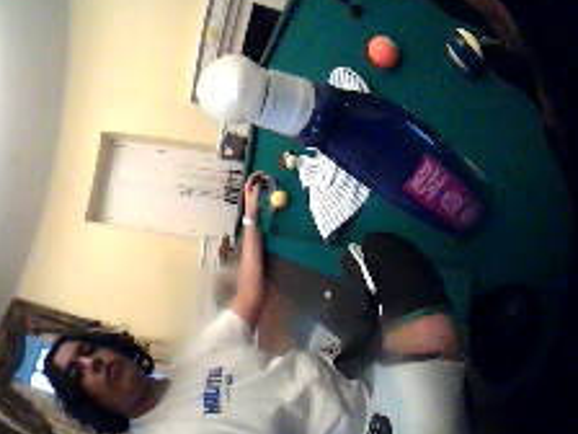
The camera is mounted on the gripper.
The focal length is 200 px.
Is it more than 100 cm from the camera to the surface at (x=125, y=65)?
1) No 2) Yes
2
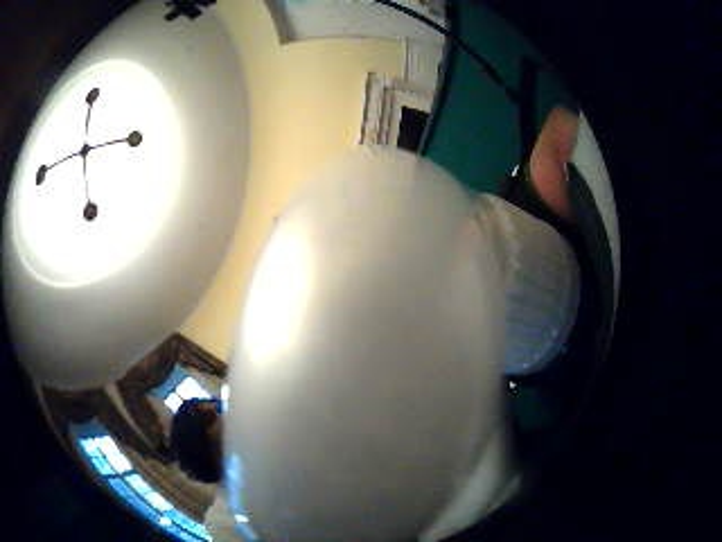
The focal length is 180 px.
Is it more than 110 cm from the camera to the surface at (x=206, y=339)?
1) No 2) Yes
2
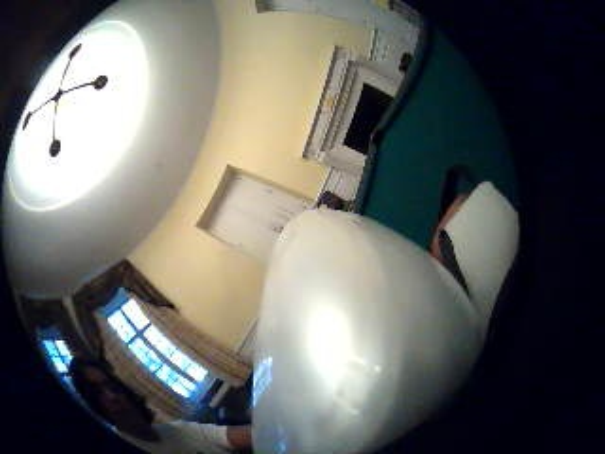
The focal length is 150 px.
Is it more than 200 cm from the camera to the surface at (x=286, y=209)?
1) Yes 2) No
1
